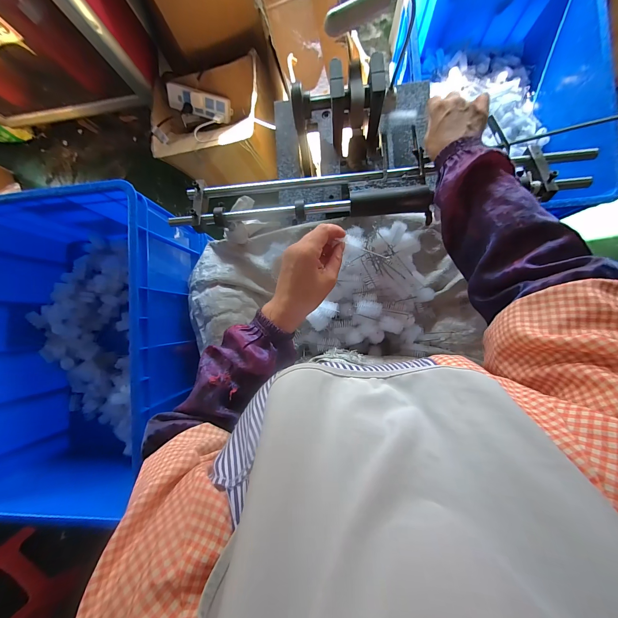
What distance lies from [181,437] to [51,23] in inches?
54.25

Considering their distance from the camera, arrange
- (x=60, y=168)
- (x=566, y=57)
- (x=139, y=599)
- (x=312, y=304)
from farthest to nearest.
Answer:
(x=60, y=168) → (x=566, y=57) → (x=312, y=304) → (x=139, y=599)

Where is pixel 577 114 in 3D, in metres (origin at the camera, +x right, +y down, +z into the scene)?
(0.625, -0.453, 0.651)

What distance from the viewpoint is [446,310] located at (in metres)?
0.549

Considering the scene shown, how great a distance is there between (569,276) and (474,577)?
266 mm

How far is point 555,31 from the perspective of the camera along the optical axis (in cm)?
69.2

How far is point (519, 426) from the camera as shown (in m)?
0.172

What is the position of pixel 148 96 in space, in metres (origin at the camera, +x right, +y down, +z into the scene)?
(-0.618, -0.820, 1.078)

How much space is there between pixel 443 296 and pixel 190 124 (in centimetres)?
122.4

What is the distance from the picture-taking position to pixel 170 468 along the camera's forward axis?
0.259 metres

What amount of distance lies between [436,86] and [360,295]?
0.721m

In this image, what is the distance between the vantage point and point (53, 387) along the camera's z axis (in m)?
0.723

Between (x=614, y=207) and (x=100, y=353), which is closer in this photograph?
(x=100, y=353)

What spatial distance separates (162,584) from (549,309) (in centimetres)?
35.6

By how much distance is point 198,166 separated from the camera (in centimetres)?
105.6

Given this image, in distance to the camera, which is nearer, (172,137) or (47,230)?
(47,230)

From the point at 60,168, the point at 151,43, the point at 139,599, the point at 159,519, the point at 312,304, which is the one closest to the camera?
the point at 139,599

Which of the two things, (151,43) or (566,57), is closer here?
(566,57)

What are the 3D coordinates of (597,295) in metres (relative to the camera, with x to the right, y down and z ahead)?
(0.249, -0.011, 0.241)

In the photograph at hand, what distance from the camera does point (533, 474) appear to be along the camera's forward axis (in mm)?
148

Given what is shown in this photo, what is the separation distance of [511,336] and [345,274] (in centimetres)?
27.4

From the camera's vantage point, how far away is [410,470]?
0.553 ft

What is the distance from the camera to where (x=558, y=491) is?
0.449 ft
